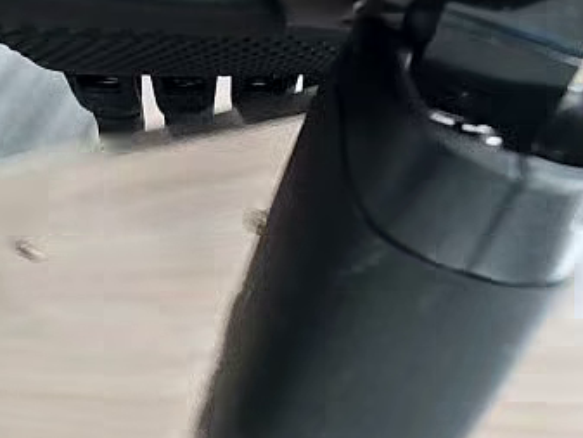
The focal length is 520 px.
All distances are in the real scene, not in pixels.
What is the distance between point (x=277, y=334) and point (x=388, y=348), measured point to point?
0.5 inches

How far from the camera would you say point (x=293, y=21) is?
2.5 inches

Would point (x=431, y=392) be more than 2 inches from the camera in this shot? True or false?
true

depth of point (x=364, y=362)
2.5 inches

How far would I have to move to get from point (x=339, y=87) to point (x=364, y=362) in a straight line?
1.3 inches

